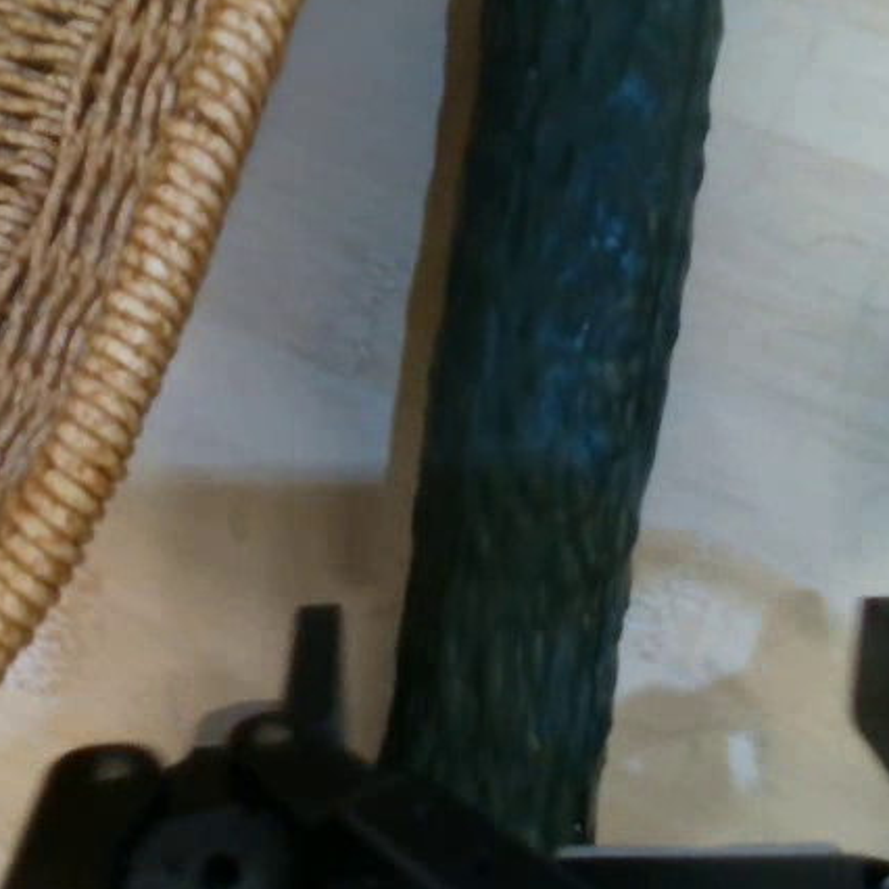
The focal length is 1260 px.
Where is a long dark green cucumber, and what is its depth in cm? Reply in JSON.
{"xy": [599, 17], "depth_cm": 19.0}
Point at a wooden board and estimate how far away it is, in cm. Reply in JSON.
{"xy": [842, 462], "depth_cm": 21.1}
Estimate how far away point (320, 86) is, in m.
0.22
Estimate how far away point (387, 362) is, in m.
0.21
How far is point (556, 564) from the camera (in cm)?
18.5
